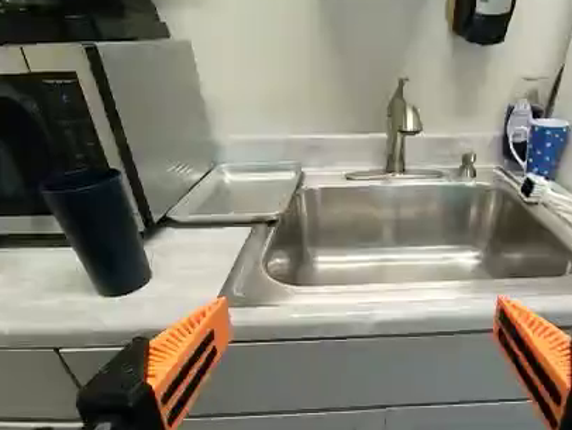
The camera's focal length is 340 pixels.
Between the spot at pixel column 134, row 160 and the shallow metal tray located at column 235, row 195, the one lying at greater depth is the shallow metal tray located at column 235, row 195.
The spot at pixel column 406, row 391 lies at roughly 44 centimeters from the camera.
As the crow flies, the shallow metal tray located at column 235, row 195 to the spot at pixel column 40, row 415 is 47 centimeters.
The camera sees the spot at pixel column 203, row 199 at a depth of 76 centimeters.
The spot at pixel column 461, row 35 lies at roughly 68 centimeters from the camera.
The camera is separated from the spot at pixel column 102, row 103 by 52 centimeters.
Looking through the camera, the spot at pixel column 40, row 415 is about 54 centimeters away.
